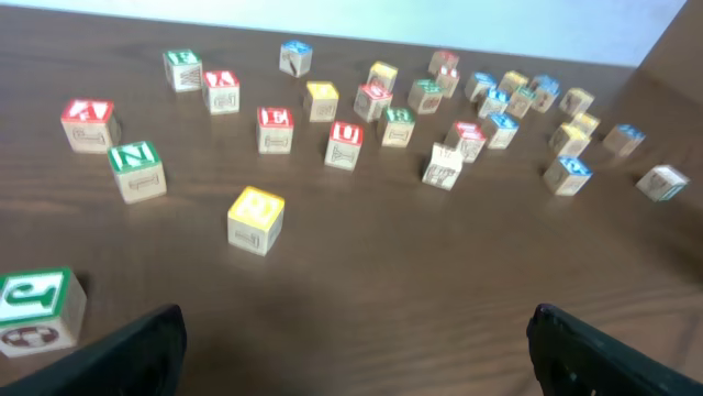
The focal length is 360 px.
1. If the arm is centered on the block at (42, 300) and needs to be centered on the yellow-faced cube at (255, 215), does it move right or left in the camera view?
right
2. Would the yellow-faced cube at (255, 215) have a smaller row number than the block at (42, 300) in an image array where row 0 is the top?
yes
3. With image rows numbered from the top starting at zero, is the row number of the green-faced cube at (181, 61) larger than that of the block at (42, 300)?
no
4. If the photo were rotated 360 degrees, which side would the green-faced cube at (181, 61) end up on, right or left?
left
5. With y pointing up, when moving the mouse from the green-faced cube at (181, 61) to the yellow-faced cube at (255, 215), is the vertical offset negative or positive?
negative
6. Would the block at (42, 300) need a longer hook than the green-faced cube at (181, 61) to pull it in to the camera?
no
